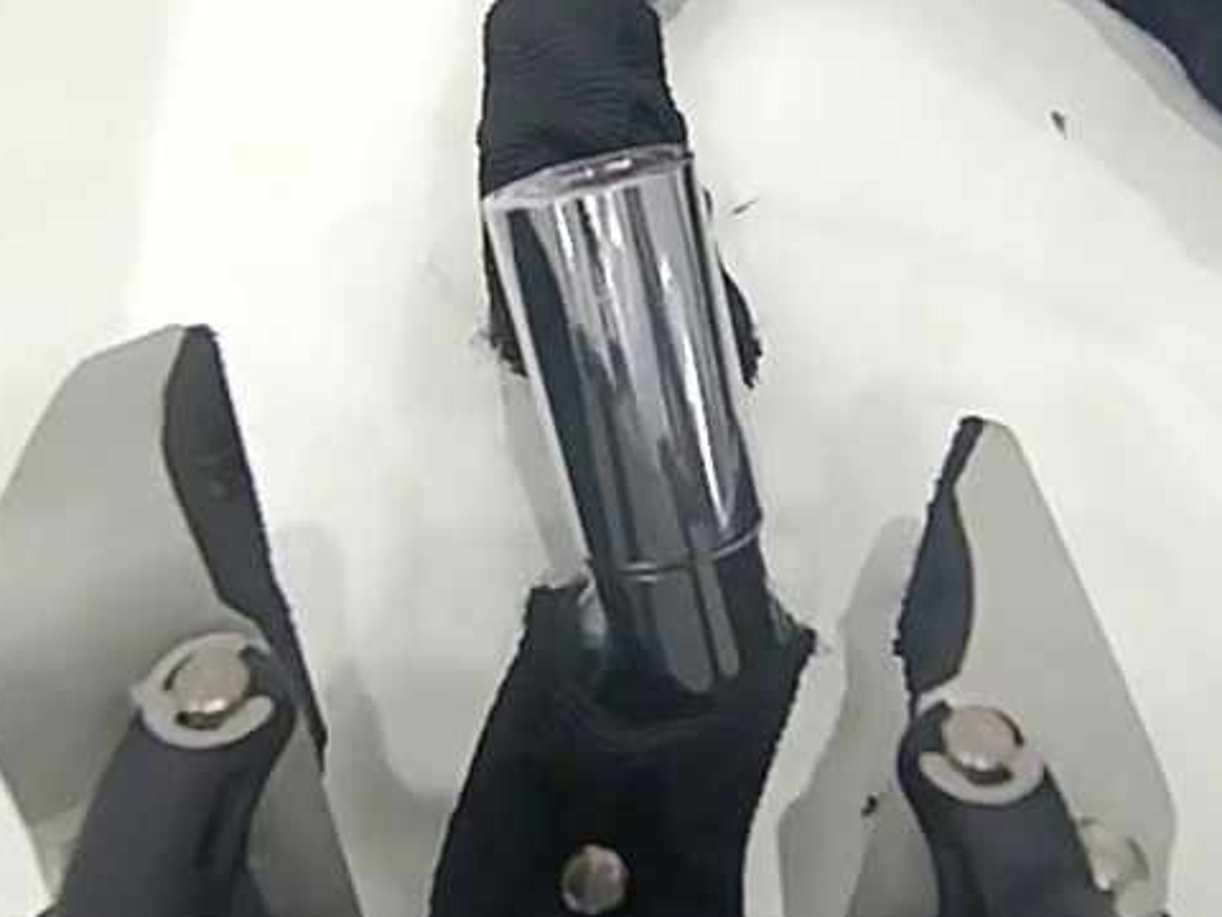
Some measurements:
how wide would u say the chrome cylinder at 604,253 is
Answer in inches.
0.7 in
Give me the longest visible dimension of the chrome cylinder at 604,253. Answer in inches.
2.0 in
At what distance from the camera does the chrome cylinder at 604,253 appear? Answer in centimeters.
11.0 cm
